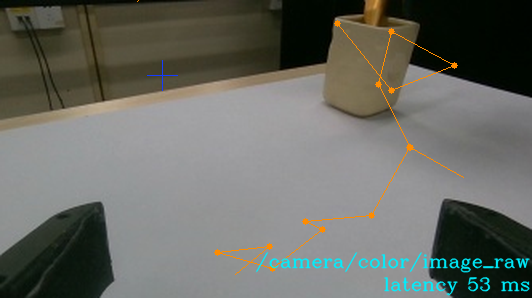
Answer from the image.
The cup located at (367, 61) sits 16.0 inches from the camera.
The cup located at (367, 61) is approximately 3.8 inches in width.
